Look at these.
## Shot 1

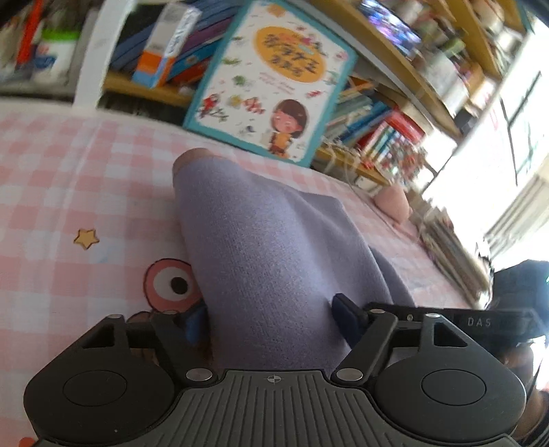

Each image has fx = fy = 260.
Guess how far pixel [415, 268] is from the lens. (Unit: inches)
18
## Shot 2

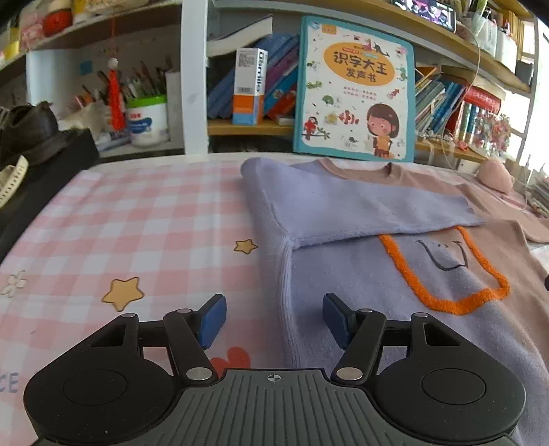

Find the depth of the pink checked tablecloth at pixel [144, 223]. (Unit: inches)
10
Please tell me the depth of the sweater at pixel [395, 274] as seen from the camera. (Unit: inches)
8
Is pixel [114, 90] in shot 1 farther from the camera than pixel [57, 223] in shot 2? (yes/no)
Yes
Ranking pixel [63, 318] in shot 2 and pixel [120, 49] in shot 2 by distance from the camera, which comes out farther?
pixel [120, 49] in shot 2
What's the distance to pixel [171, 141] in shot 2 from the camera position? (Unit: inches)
19
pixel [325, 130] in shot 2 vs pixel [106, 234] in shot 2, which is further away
pixel [325, 130] in shot 2
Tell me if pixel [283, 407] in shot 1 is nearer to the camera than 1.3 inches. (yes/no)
No
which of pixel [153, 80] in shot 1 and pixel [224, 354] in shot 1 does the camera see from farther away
pixel [153, 80] in shot 1
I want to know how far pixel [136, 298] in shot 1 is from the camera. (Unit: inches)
6
